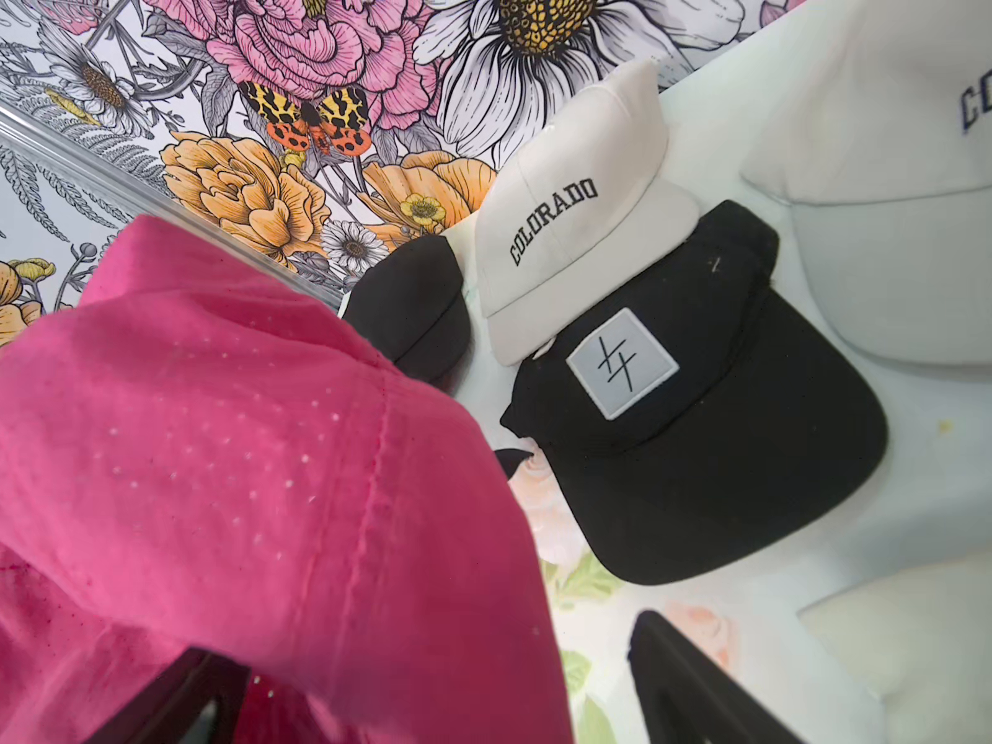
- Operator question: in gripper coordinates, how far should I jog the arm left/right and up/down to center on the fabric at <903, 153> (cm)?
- right by 22.5 centimetres, up by 9.3 centimetres
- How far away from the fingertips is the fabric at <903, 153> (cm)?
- about 29.7 centimetres
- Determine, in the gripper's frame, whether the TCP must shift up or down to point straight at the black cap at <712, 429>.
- down
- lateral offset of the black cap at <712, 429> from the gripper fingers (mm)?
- right by 149 millimetres
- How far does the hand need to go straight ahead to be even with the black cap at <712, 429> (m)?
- about 0.134 metres
